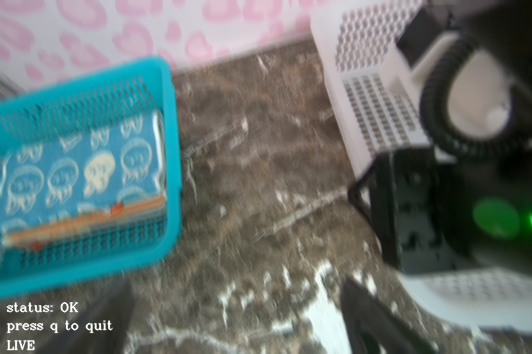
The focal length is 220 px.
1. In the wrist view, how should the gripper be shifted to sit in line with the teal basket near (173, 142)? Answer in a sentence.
The planar move that aligns the end effector with the teal basket near (173, 142) is 6.7 centimetres left and 0.0 centimetres up.
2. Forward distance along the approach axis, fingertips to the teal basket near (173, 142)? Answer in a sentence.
The forward distance from the fingertips along the gripper's pointing direction to the teal basket near (173, 142) is 17.4 centimetres.
